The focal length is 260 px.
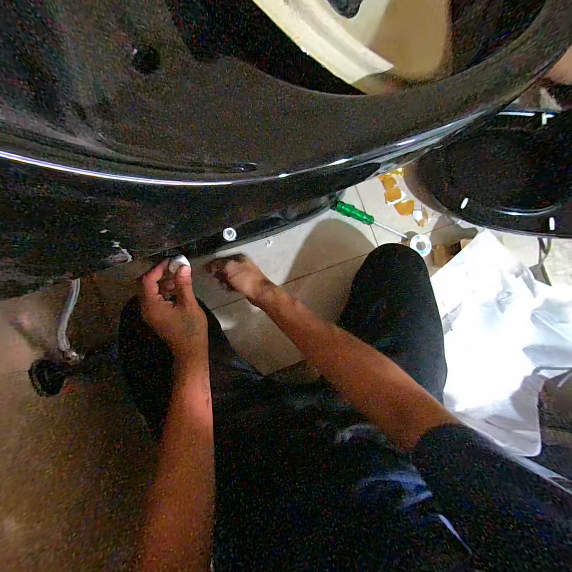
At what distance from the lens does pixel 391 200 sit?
2.052ft

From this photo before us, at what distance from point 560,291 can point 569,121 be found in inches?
15.33

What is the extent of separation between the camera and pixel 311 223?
1.924ft

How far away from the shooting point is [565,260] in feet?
2.179

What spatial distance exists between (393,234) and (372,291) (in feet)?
0.640

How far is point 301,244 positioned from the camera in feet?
1.924

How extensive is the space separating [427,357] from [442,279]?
9.81 inches

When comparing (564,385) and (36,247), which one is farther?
(564,385)

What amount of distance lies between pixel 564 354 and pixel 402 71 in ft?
2.554

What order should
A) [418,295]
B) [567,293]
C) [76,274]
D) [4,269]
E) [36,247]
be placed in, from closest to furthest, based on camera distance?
[4,269], [36,247], [76,274], [418,295], [567,293]

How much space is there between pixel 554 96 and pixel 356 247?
0.638 m

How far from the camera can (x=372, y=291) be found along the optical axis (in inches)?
19.72

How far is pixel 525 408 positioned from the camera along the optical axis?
2.230ft

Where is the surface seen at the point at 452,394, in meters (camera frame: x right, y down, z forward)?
(0.444, 0.289, 0.701)

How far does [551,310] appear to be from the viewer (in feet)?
2.141

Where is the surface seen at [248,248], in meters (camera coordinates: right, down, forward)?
(-0.079, -0.080, 0.555)

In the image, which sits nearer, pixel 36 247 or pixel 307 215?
pixel 36 247

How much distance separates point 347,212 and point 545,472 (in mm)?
695

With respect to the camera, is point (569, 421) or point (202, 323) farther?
point (569, 421)

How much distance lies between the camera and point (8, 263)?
0.259 m

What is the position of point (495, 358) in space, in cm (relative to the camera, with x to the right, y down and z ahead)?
(56.2, 19.4, 70.8)

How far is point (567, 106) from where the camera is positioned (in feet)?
2.069

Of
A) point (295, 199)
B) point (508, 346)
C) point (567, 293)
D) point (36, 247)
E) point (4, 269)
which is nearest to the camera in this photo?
point (4, 269)
